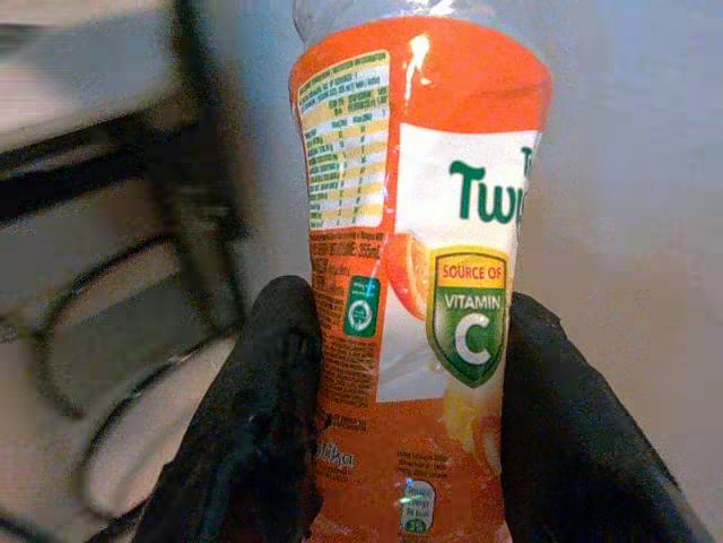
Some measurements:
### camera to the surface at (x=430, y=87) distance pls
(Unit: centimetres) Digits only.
6.5

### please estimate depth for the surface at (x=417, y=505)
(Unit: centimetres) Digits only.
6.9

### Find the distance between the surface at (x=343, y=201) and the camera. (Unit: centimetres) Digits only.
7.1

